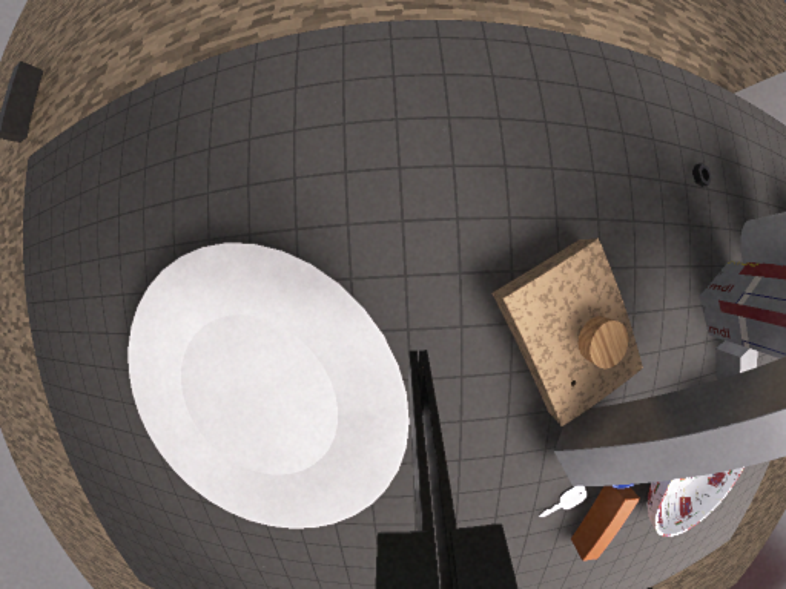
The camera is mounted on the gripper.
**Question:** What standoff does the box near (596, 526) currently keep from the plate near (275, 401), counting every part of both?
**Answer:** 214 millimetres

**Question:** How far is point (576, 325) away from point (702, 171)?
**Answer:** 221 millimetres

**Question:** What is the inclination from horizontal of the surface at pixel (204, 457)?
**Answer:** 18 degrees

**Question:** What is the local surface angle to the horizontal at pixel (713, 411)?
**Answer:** 90 degrees

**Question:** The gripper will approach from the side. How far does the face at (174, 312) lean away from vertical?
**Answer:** 72 degrees

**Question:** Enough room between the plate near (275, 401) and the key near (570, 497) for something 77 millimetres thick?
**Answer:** Yes

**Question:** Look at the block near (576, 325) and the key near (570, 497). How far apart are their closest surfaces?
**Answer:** 99 millimetres

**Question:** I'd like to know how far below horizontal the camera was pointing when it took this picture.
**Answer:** 83 degrees

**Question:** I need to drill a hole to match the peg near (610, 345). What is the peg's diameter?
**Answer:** 33 millimetres

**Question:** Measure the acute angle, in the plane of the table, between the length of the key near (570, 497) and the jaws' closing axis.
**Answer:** 29 degrees

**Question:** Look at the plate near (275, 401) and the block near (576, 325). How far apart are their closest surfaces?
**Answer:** 79 millimetres

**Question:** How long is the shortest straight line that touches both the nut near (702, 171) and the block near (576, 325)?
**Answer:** 158 millimetres

